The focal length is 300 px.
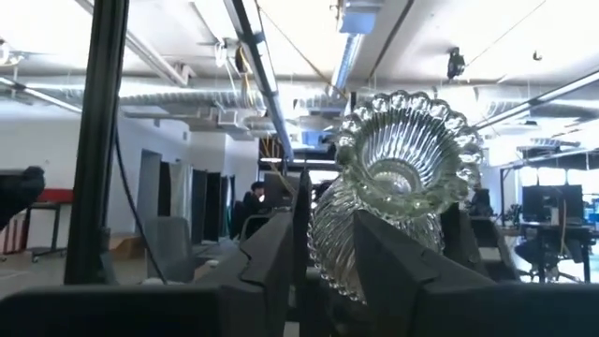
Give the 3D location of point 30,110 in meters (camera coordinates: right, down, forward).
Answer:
(-4.406, -0.965, 4.970)

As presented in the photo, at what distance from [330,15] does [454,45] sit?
163.4 centimetres

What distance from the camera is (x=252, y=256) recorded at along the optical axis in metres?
0.069

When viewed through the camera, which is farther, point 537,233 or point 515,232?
point 515,232

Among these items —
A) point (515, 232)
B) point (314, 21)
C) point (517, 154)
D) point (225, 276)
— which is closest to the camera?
point (225, 276)

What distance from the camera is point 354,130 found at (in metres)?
0.117

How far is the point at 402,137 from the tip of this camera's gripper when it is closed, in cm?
4.4

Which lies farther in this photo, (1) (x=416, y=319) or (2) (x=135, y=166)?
(2) (x=135, y=166)

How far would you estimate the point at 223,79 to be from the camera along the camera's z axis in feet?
14.630

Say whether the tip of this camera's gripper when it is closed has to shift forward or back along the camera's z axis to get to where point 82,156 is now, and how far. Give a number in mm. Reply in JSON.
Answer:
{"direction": "forward", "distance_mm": 303}

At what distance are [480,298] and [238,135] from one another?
18.540 feet

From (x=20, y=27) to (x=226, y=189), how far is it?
3.365 meters

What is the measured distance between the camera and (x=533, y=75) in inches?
160.18

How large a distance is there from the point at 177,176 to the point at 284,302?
578.0cm

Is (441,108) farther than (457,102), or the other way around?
(457,102)

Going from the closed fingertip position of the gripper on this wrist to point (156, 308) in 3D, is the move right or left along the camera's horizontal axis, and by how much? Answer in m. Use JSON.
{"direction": "left", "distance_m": 0.027}

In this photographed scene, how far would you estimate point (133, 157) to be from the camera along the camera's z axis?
551.9 centimetres

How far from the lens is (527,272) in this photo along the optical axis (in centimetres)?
372.7

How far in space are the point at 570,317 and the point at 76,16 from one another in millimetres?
4316

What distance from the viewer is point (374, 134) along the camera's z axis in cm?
11.9

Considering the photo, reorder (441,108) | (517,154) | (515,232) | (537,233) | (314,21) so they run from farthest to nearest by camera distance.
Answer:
1. (517,154)
2. (515,232)
3. (537,233)
4. (314,21)
5. (441,108)

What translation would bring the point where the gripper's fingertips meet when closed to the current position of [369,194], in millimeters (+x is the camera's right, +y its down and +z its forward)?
(17, -9, 9)

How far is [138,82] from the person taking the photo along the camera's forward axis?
448.9 cm

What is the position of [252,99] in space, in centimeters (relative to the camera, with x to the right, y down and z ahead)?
(-67.4, -103.6, 452.6)

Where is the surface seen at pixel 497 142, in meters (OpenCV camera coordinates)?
(3.114, -0.416, 4.703)

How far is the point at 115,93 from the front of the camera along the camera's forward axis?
43.3cm

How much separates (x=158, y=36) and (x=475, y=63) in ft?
13.015
